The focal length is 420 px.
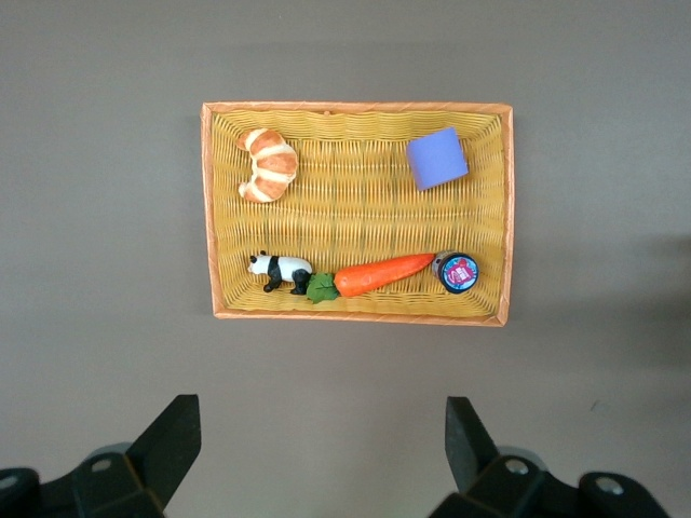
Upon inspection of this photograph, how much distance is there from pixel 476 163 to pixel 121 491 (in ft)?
1.803

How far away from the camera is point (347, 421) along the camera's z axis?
24.93 inches

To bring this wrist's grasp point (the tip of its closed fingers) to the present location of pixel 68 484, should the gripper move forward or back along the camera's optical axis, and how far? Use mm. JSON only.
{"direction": "back", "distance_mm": 62}

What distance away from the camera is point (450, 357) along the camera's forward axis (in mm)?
613

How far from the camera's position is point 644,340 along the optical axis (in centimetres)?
59.4

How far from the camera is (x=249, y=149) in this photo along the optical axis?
1.808ft

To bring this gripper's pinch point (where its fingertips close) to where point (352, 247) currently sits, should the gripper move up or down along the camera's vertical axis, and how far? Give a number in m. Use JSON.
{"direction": "up", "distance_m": 0.085}

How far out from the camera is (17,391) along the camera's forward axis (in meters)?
0.654

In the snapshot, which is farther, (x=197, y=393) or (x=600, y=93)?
(x=197, y=393)

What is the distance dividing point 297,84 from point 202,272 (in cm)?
30.0

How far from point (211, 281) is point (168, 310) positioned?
11.8cm

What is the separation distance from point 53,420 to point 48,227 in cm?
30.6

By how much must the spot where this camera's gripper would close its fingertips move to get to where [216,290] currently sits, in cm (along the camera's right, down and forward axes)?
(-16.8, -2.6, 39.8)

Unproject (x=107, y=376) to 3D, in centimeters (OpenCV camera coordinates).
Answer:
(-37.4, 17.4, 64.3)

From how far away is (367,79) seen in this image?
0.570m

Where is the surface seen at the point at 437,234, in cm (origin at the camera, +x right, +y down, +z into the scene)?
(12.5, -4.1, 58.8)

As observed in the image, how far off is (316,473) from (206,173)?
1.557ft

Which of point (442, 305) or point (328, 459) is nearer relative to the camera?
point (442, 305)

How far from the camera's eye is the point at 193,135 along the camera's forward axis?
59.1 cm

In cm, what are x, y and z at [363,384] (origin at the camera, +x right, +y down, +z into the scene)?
(2.2, 18.1, 62.5)

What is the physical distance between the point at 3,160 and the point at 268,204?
39.9cm

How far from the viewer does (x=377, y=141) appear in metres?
0.576

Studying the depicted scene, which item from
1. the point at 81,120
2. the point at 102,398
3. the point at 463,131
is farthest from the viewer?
the point at 102,398

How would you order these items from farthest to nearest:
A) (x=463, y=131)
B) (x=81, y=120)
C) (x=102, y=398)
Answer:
1. (x=102, y=398)
2. (x=81, y=120)
3. (x=463, y=131)

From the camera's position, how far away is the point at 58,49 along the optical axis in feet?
1.923

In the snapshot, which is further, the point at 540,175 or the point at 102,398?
the point at 102,398

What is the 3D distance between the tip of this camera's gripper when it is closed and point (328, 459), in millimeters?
535
